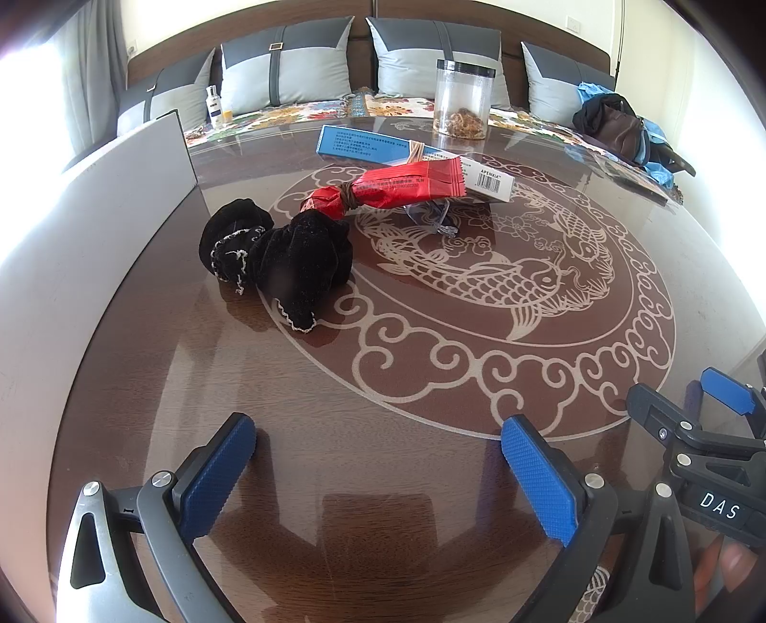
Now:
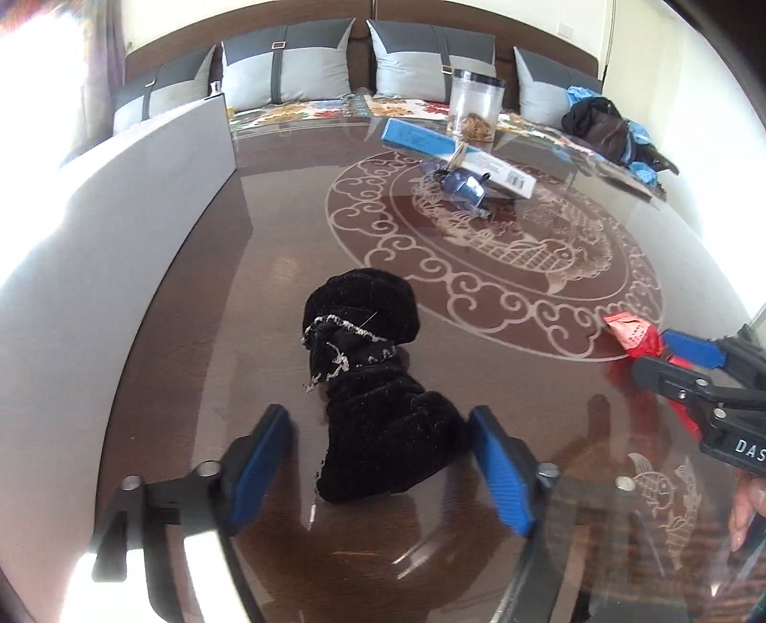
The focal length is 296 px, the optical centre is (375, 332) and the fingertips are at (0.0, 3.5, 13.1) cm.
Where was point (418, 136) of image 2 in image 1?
[361, 141]
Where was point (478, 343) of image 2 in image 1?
[379, 419]
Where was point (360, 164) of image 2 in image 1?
[315, 173]
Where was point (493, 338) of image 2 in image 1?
[404, 411]
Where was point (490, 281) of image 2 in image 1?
[424, 325]
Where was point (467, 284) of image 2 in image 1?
[388, 332]
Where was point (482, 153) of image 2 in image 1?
[448, 152]
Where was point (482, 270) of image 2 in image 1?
[417, 310]
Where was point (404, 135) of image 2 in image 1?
[344, 142]
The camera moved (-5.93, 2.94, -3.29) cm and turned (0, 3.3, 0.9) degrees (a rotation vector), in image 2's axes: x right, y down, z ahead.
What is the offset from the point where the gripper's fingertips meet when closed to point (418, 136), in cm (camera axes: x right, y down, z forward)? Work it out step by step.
Same point in image 1: (361, 141)
Lens distortion: too large to triangulate
Depth by eye ≈ 20.0 cm
Right of the camera ≈ 3.5 cm
Down from the camera ≈ -15.9 cm
Offset = (right, down, depth) - fingertips = (3.5, -15.9, 20.0) - (0.0, 3.5, 13.1) = (3.5, -19.4, 6.9) cm
Would closing now pinch that exact spot? no
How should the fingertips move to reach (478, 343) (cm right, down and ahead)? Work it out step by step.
Same point in image 1: (379, 419)
Lens distortion: small
Without the rotation = (379, 419) rotated by (0, -3.3, -0.9) degrees = (363, 419)
Shift in x = 363 - 478 = -115 px
Pixels from centre = 363 - 375 = -12 px
Depth = (focal length * move right - pixels from centre * move ahead) / shift = (296 * (-5.93) - (-12) * (-3.29)) / (-115) = (-1755.28 - 39.48) / (-115) = -1794.76 / (-115) = 15.6 cm
Right of the camera ≈ 5.7 cm
Down from the camera ≈ 0.6 cm
Offset = (right, down, depth) - fingertips = (5.7, 0.6, 15.6) - (0.0, 3.5, 13.1) = (5.7, -2.9, 2.5) cm
Would closing now pinch that exact spot? no
